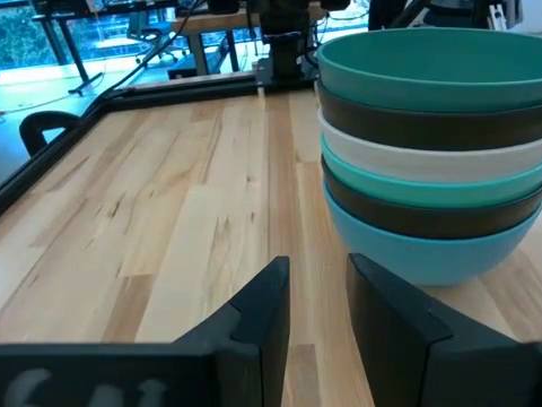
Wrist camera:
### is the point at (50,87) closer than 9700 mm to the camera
yes

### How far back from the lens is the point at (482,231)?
The z-distance from the camera to the point at (482,231) is 19.9 cm.

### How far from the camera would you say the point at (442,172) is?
The depth of the point at (442,172) is 18.3 cm.

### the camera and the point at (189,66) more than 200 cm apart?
yes

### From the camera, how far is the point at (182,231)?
The range from the camera to the point at (182,231) is 37.4 cm.

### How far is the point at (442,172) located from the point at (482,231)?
The segment joining the point at (442,172) and the point at (482,231) has a length of 4.7 cm.

